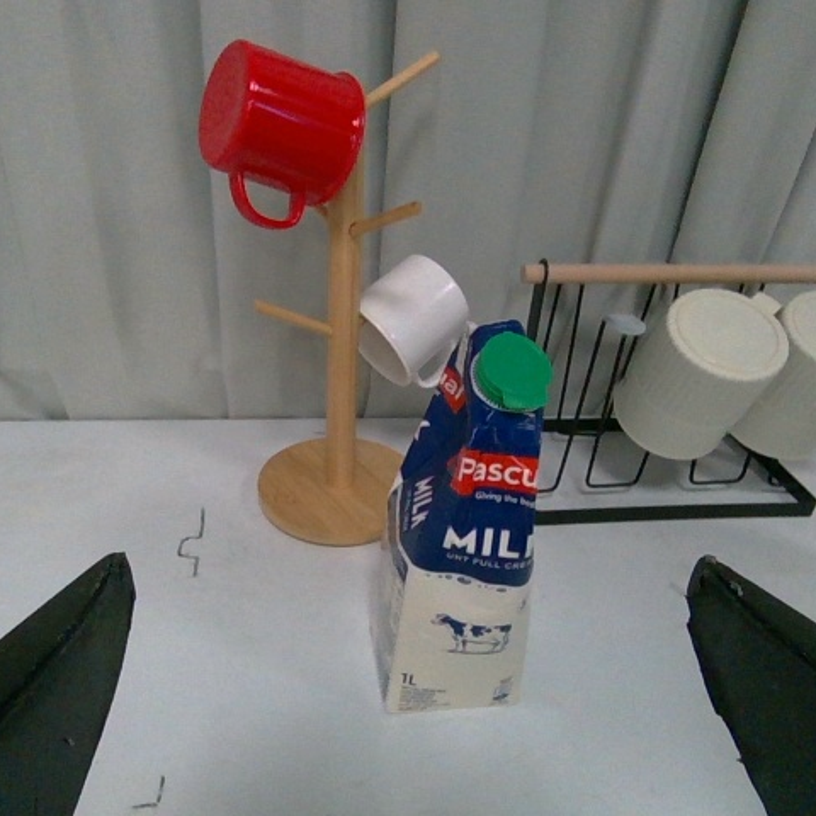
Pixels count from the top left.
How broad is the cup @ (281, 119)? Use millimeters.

85 mm

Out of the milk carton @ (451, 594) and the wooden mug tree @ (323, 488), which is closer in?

The milk carton

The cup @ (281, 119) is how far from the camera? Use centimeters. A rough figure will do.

34 cm

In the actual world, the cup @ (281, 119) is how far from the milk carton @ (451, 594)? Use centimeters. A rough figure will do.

25 cm

